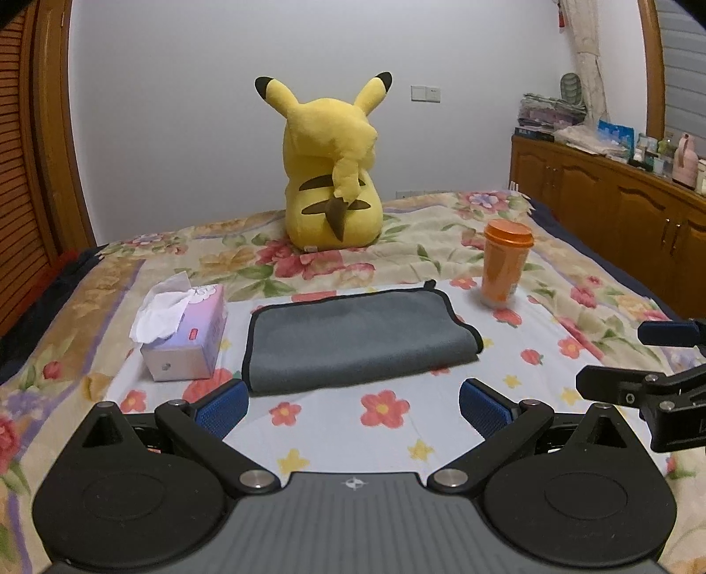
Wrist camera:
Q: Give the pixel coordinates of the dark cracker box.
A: This photo doesn't show any dark cracker box.
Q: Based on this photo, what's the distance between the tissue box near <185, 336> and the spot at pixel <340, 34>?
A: Approximately 65.7 inches
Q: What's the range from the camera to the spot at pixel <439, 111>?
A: Approximately 61.2 inches
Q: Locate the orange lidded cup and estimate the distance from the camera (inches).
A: <505, 270>, 18.6 inches
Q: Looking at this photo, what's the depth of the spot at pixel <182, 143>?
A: Approximately 53.9 inches
